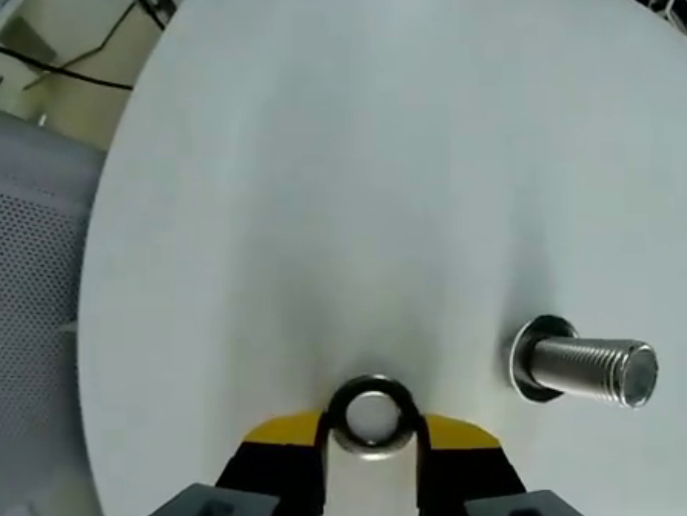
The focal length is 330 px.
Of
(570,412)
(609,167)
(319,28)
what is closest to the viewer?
(570,412)

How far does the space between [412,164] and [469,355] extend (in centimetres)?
8.4

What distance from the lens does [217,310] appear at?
0.425 ft

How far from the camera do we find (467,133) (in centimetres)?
13.9

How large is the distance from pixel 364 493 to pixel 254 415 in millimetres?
57

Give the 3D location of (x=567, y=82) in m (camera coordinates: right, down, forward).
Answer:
(0.135, -0.111, 0.144)

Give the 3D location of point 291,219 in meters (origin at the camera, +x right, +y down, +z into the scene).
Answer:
(-0.022, -0.016, 0.135)

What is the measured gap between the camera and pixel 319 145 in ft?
0.463

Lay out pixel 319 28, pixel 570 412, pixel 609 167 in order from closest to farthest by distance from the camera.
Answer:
1. pixel 570 412
2. pixel 609 167
3. pixel 319 28

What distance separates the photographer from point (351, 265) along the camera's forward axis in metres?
0.130

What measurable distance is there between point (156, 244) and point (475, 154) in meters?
0.154

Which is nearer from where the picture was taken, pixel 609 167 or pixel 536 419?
pixel 536 419

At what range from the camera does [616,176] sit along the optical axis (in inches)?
5.14

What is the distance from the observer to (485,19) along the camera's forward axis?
156 millimetres

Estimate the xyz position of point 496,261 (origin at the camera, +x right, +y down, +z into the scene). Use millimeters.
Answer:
(64, 1, 126)

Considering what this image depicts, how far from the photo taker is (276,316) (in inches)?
5.02

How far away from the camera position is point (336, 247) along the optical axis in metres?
0.132

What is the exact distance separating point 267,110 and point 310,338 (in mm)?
110

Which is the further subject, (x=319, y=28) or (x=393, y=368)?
(x=319, y=28)

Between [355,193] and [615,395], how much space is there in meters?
0.119

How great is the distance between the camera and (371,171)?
13.7 centimetres

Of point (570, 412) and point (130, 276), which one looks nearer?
point (570, 412)

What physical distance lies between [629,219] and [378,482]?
0.182 m
